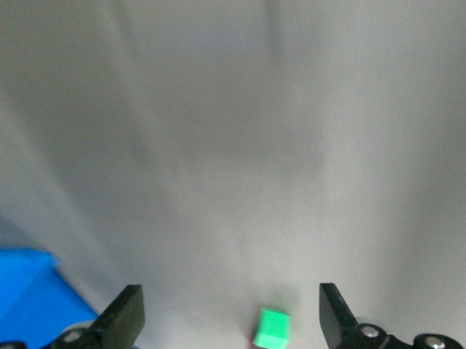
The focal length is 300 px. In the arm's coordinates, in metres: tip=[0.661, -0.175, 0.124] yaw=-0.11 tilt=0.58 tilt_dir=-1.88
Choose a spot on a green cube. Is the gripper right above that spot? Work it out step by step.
Green cube: pixel (272, 336)
Spot straight below the gripper: (256, 174)
Gap right in the picture ≈ 0.022 m
Gap up in the picture ≈ -0.219 m
Picture right, in the arm's axes = (cos(yaw), sin(yaw)) = (cos(-0.11), sin(-0.11)) = (0.994, -0.110)
Picture up, in the arm's axes = (-sin(yaw), cos(yaw)) = (0.110, 0.994)
Move = gap right × picture right + gap up × picture up = 0.022 × (0.994, -0.110) + (-0.219) × (0.110, 0.994) = (-0.002, -0.220) m
Goal = tip + move = (0.661, -0.175) + (-0.002, -0.220) = (0.659, -0.395) m
Length of the move = √((-0.002)² + (-0.220)²) = 0.220 m
Lined up (within 0.02 m)? 0.220 ≥ 0.02, so no
